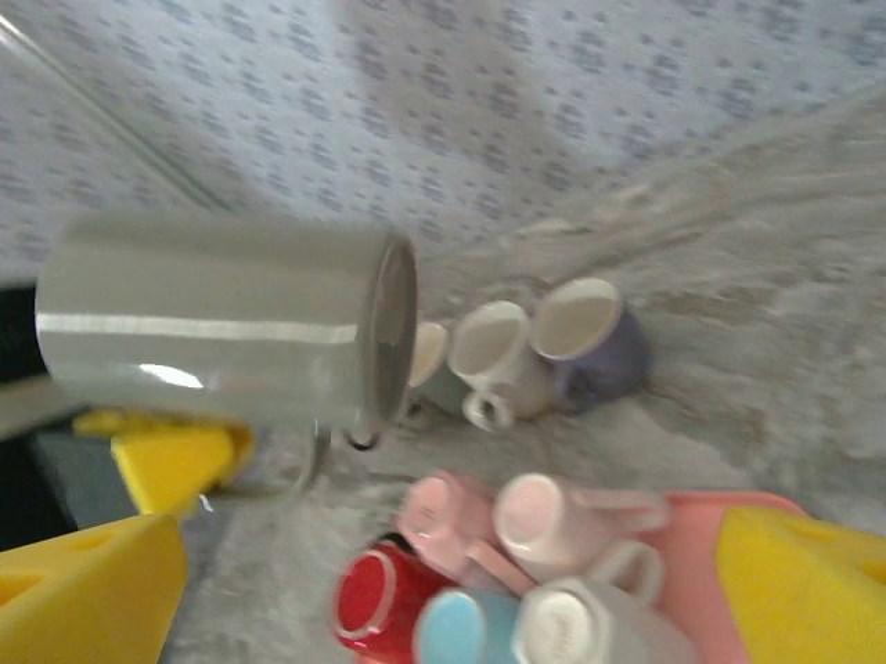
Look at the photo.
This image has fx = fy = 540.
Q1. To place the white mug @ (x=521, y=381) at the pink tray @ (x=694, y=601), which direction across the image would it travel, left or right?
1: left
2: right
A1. 2

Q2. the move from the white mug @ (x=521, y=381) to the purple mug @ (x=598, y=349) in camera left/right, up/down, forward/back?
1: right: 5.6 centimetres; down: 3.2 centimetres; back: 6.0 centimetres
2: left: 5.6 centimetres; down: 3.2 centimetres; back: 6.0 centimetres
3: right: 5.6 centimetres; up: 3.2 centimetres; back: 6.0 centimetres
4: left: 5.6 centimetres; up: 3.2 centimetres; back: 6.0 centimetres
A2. 3

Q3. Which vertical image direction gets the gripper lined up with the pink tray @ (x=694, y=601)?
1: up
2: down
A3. 2

